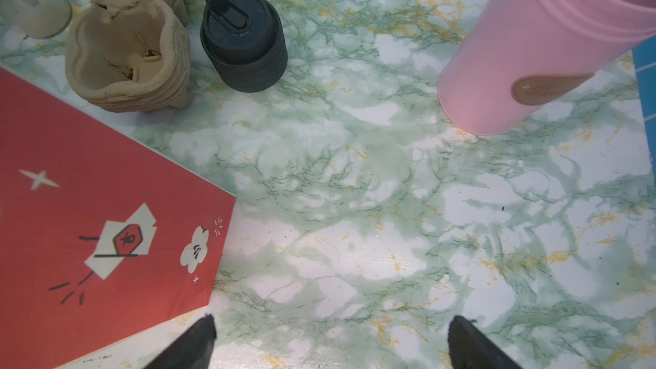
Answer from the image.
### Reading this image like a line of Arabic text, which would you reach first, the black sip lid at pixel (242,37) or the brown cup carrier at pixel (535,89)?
the brown cup carrier

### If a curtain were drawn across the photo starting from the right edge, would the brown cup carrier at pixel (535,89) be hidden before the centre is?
yes

